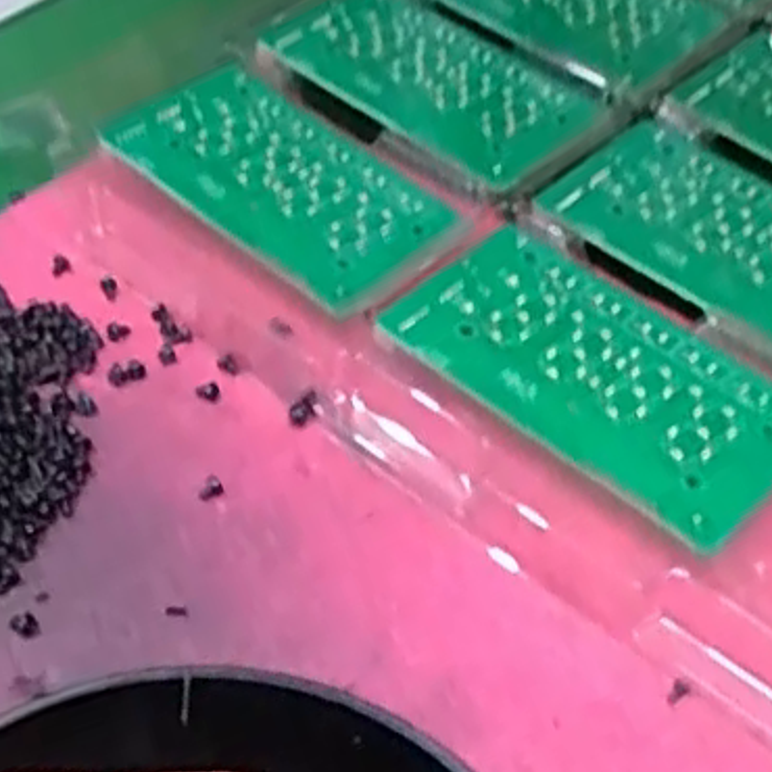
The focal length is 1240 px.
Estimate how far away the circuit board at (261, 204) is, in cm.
37.6
